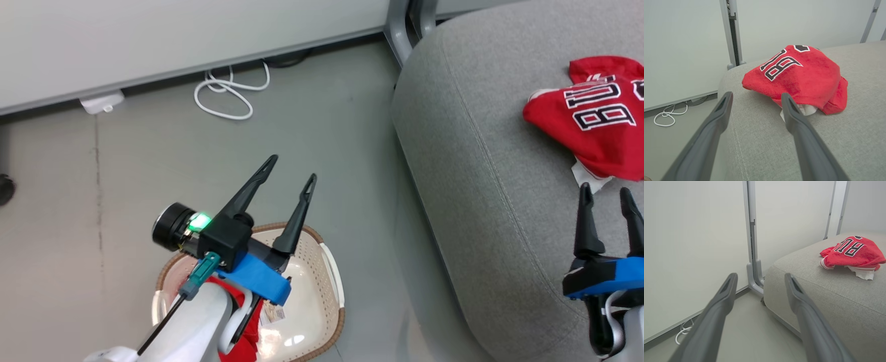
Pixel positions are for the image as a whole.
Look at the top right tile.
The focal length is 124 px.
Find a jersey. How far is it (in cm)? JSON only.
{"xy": [799, 75], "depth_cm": 17.8}
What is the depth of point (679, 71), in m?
0.642
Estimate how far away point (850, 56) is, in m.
0.410
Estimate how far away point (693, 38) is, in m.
0.585
